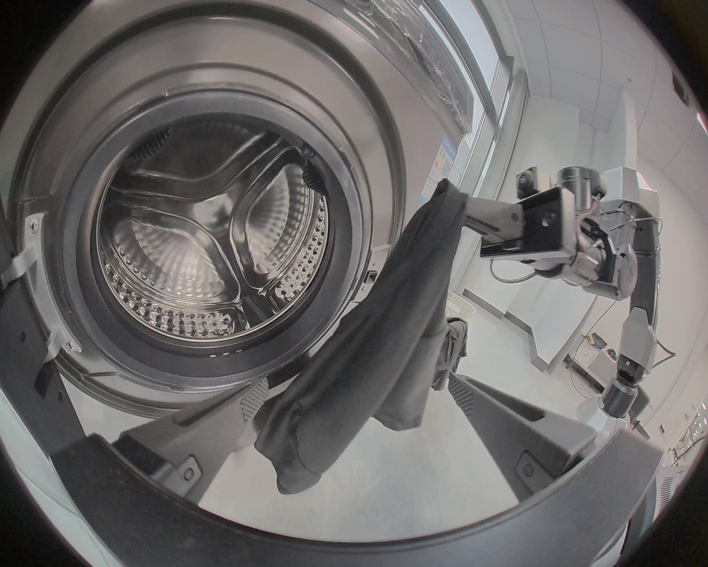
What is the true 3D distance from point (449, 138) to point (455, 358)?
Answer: Approximately 57.0 centimetres.
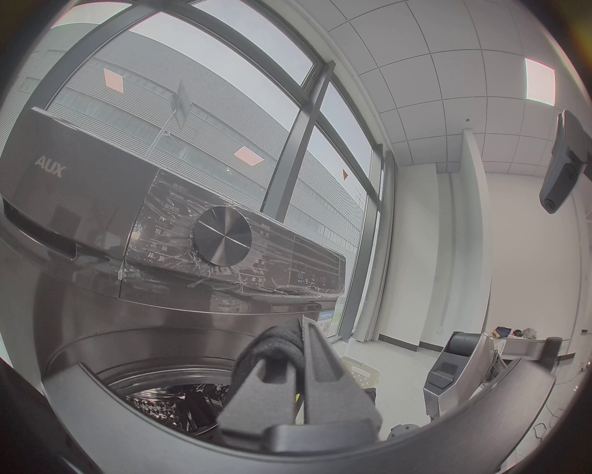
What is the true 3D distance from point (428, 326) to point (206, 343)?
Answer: Approximately 276.2 centimetres.
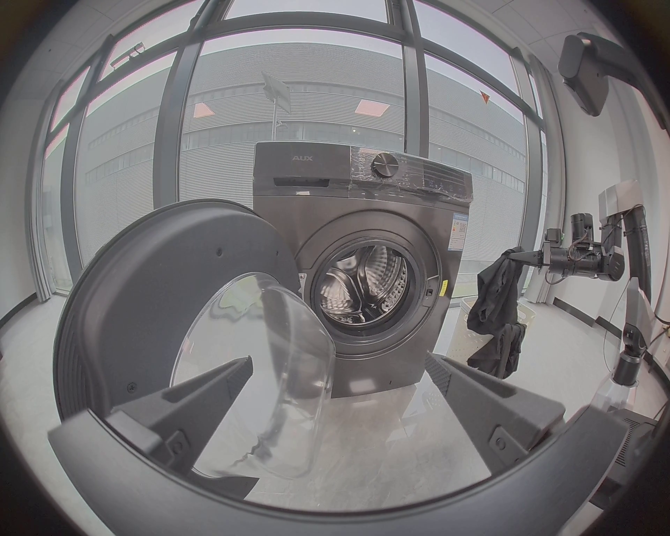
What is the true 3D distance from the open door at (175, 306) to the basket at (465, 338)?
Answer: Approximately 94.1 centimetres.
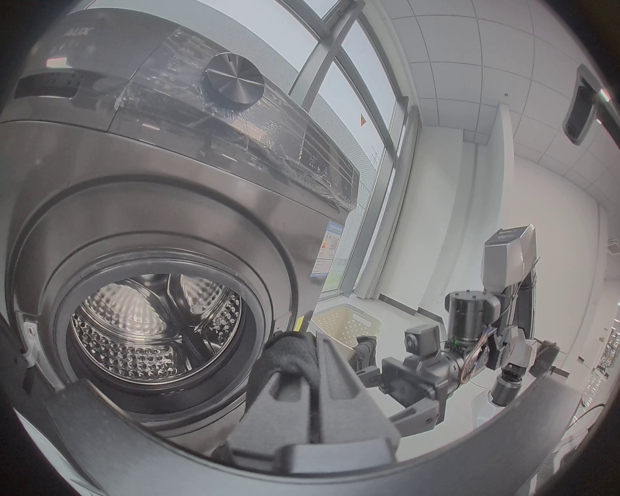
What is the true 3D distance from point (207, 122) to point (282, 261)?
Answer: Approximately 20.0 centimetres.
